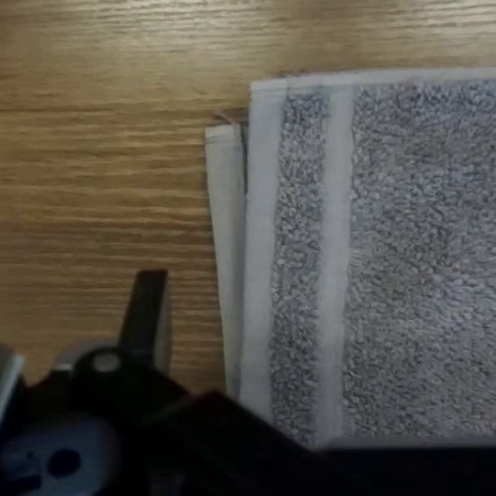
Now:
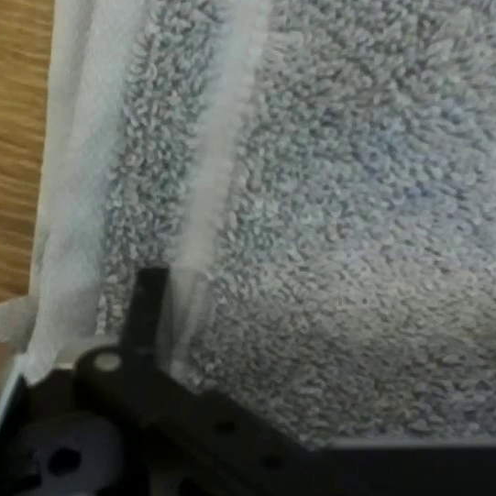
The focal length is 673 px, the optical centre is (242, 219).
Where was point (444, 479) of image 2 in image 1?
on the gripper
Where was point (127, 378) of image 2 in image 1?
on the gripper
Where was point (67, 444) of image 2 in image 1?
on the gripper
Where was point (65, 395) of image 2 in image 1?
on the gripper
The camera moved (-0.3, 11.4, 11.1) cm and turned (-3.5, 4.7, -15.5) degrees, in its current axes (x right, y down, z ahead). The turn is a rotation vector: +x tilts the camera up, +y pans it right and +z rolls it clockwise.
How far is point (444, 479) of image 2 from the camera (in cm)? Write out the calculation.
Match in image 1: it moves with the camera, so can't triangulate
Depth ≈ 8.9 cm
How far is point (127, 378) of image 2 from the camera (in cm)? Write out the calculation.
Match in image 1: it moves with the camera, so can't triangulate
Depth ≈ 10.9 cm
